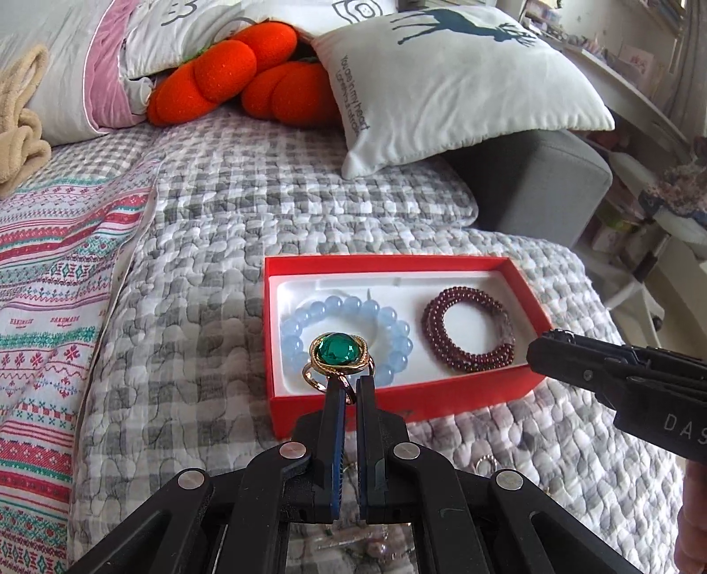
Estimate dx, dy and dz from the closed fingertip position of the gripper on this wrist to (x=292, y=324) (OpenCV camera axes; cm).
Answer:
(-3.5, -1.9, 5.0)

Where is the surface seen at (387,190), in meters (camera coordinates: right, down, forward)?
(0.043, -0.138, 0.410)

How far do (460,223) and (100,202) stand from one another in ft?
1.66

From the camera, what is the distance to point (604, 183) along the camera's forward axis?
362 millimetres

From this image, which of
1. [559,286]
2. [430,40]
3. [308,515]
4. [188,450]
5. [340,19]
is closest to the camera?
[308,515]

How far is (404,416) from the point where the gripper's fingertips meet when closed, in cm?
6.8

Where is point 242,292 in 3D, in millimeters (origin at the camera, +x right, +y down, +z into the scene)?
(-87, -4, 244)

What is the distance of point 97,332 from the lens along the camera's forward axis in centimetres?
22.6

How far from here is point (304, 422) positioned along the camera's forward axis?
95 mm

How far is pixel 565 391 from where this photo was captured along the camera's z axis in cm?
22.5

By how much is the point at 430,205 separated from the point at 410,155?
2.84 inches

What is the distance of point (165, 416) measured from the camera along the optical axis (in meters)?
0.17

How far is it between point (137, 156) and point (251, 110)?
0.25 meters

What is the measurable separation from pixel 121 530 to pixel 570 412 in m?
0.29

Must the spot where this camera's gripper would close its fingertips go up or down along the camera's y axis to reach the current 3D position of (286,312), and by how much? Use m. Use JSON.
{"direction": "up", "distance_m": 0.026}

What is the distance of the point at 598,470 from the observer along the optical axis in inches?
6.87

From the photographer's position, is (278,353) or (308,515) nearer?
(308,515)

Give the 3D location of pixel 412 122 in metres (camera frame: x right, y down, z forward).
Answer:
(0.072, -0.216, 0.360)

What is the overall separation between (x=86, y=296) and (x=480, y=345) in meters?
0.36

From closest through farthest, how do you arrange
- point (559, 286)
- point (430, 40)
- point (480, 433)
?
point (480, 433)
point (559, 286)
point (430, 40)

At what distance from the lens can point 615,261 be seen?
101.7cm

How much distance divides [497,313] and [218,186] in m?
0.34

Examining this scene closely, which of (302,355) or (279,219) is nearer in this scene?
(302,355)

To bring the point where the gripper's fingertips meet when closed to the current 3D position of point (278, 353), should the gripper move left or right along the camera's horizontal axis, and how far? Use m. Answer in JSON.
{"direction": "left", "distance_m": 0.040}

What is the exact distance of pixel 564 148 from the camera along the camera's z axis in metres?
0.33

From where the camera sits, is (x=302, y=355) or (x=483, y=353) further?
(x=483, y=353)

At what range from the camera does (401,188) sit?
0.42 metres
